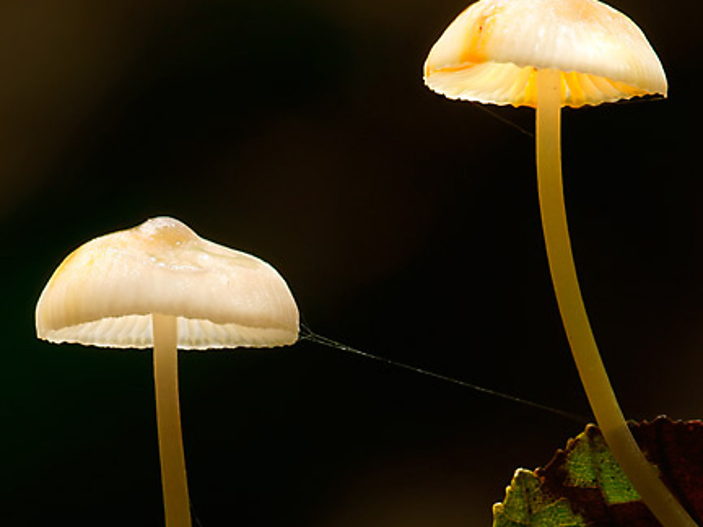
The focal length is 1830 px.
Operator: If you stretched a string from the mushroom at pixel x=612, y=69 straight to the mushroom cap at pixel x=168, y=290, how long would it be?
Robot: approx. 3.8cm
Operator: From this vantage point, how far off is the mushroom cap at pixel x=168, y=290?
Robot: approx. 13.2cm
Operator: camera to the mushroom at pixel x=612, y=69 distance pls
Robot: approx. 11.3cm
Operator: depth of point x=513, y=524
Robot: approx. 12.2cm
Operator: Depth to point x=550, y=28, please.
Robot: approx. 11.3cm
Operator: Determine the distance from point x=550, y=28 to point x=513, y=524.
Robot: approx. 3.2cm
